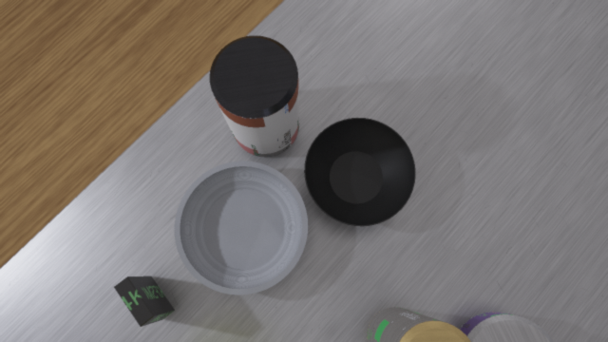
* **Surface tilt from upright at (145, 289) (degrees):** 0
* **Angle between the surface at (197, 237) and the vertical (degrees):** 45
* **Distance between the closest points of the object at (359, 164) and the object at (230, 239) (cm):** 0.8
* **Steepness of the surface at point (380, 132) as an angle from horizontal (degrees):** 55
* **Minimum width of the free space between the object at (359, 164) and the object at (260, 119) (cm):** 1.9
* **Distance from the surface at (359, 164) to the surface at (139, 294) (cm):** 22.6
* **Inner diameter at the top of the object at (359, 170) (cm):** 9.8
